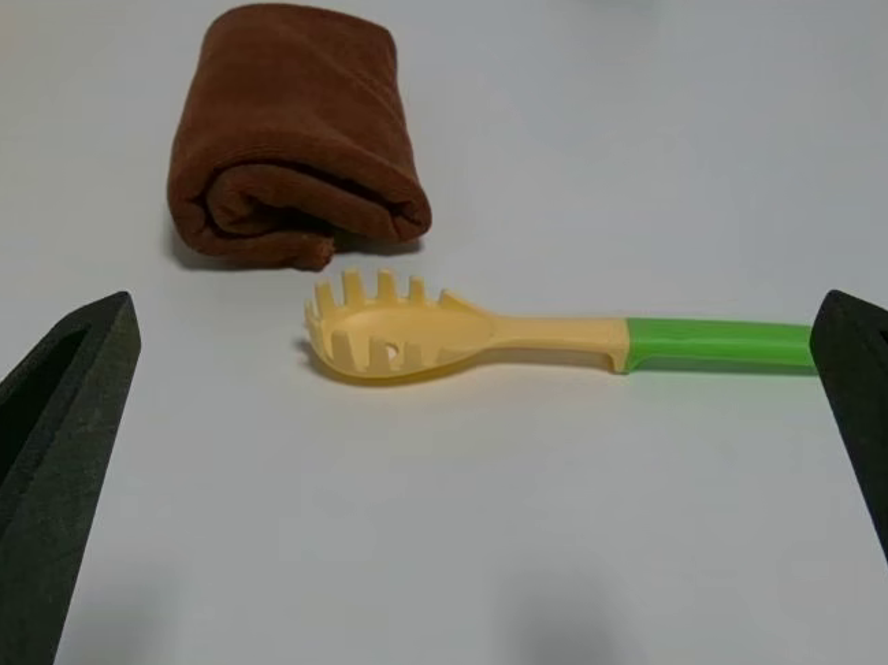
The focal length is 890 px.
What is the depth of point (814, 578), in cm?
22.7
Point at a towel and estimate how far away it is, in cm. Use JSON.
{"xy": [294, 173], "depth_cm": 31.0}
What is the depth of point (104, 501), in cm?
24.9
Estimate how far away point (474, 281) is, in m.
0.33
